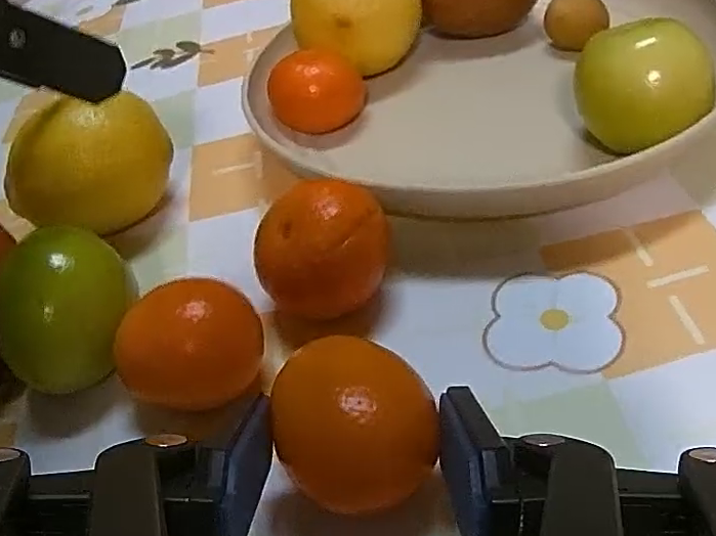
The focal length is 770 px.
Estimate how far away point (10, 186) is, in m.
0.258
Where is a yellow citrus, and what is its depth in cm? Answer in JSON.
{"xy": [355, 9], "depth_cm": 29.0}
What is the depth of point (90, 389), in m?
0.216
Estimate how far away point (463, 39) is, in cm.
33.3
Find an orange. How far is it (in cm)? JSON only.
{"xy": [355, 423], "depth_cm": 13.3}
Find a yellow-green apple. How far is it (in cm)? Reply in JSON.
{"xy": [644, 86], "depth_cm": 22.1}
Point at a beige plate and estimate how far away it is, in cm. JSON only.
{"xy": [494, 188], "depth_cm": 20.8}
